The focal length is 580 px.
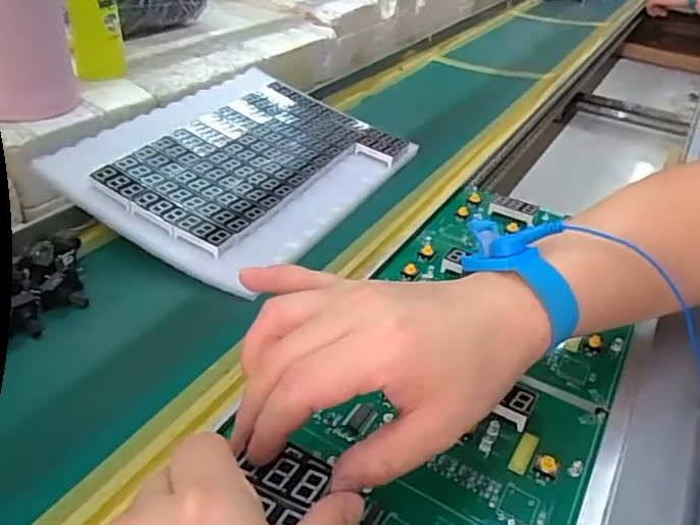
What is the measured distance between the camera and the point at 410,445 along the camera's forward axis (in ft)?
0.755

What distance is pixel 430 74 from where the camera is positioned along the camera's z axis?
0.783 meters

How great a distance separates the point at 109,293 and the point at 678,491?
0.348 meters

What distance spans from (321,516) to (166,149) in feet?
1.101

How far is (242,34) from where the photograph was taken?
0.686 meters

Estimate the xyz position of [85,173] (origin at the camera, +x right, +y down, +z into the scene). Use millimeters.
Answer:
(-192, -65, 422)

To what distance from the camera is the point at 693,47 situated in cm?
143.6

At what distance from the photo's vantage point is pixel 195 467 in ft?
0.596

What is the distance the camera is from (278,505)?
0.224 metres

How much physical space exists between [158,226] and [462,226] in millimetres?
240

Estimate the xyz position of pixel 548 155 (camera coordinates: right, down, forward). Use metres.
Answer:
(0.292, -0.157, 0.858)

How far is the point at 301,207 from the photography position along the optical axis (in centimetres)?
45.4

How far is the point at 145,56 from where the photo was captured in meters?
0.595

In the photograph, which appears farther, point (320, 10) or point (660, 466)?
point (320, 10)

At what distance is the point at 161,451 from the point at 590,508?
207 mm

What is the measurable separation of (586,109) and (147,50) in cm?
67.6

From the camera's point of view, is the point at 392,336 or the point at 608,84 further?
the point at 608,84

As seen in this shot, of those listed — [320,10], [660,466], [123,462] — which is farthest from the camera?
[320,10]

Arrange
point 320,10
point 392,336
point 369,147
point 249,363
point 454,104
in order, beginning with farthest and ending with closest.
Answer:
point 320,10
point 454,104
point 369,147
point 249,363
point 392,336

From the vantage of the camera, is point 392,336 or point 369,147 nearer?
point 392,336

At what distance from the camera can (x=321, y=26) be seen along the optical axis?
74.1cm

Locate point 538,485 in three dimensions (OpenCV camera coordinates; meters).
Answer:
(0.094, 0.112, 0.291)

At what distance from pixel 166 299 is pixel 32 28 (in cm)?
23.5
